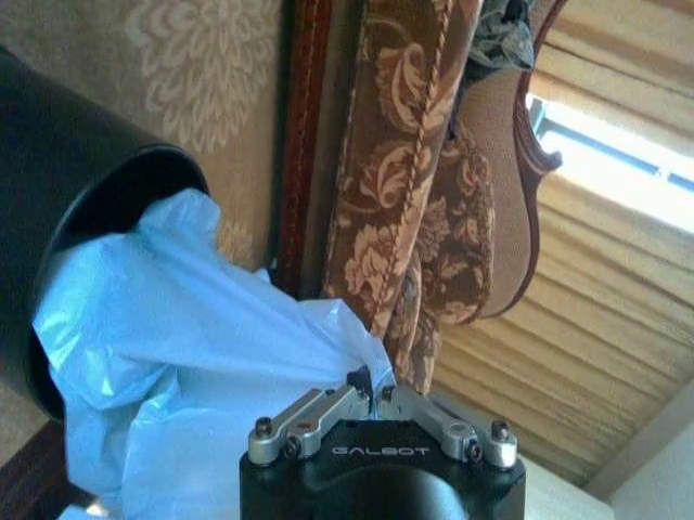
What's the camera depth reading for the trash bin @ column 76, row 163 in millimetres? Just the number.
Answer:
288
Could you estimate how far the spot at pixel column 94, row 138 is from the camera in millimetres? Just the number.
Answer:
304
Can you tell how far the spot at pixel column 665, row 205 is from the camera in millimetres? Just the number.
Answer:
2087
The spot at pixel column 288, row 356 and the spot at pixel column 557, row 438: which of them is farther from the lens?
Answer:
spot at pixel column 557, row 438
